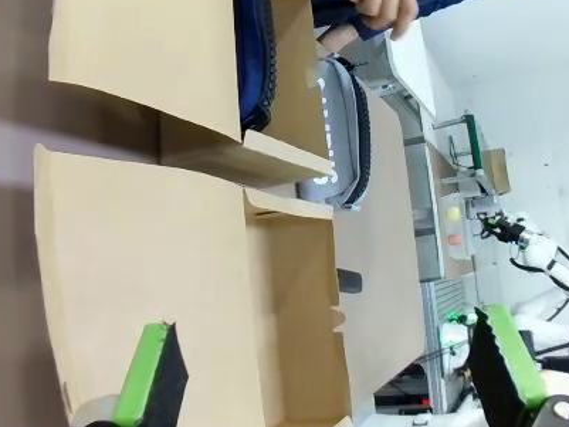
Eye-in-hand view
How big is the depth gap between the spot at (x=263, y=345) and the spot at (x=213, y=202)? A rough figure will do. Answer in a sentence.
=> It's 8 in farther away.
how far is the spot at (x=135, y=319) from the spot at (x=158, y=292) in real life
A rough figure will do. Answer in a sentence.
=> They're about 1 in apart.
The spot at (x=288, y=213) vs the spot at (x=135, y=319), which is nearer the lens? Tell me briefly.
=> The spot at (x=135, y=319), it seems.
